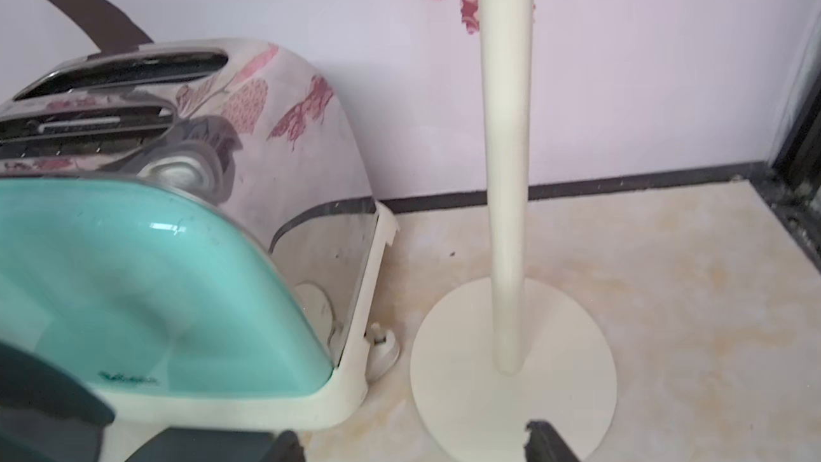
[request] With the back cream rack at (x=507, y=105) held fixed, is a leftward move what the gripper needs to line up with it? True or false?
[reply] false
[request] Is the straight-line separation between the toaster at (x=117, y=270) and the gripper's fingertips at most 12 inches? True or false?
[reply] true
[request] Gripper should back off from the back cream rack at (x=507, y=105). Down or up in the image?
[reply] down
